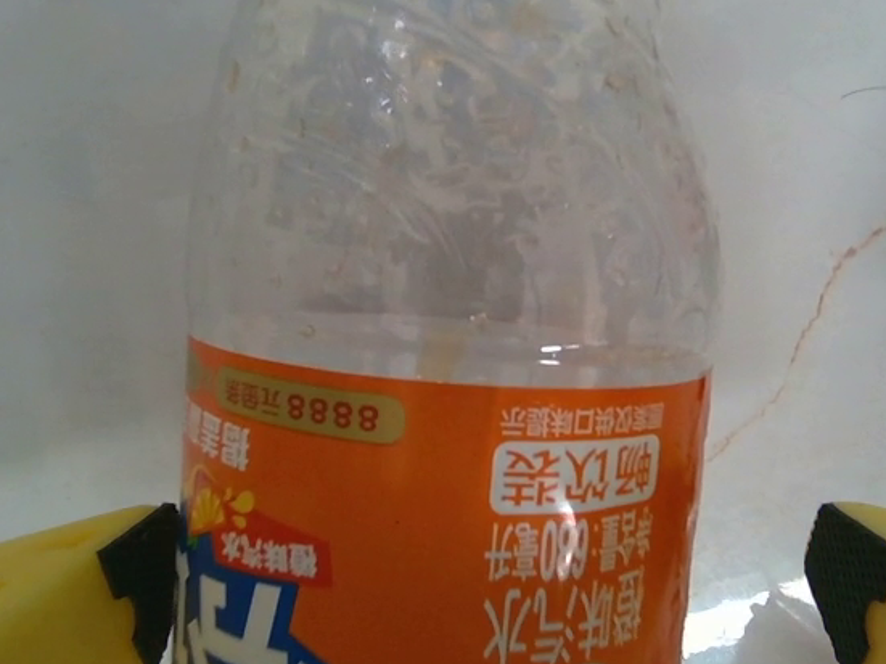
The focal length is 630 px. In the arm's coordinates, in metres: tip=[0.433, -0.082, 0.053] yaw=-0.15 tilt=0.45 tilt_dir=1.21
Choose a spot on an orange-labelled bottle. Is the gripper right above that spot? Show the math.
Orange-labelled bottle: pixel (452, 401)
Spot straight below the gripper: (493, 536)
Offset right in the image ≈ -0.007 m
Offset up in the image ≈ 0.026 m
Image right, in the arm's axes = (cos(yaw), sin(yaw)) = (cos(-0.15), sin(-0.15)) = (0.989, -0.149)
Image up, in the arm's axes = (-sin(yaw), cos(yaw)) = (0.149, 0.989)
Move = offset right × image right + offset up × image up = -0.007 × (0.989, -0.149) + 0.026 × (0.149, 0.989) = (-0.003, 0.027) m
Target = tip + move = (0.433, -0.082) + (-0.003, 0.027) = (0.430, -0.055) m
Length of the move = √((-0.003)² + 0.027²) = 0.027 m
Lined up (within 0.02 m)? 0.027 ≥ 0.02, so no
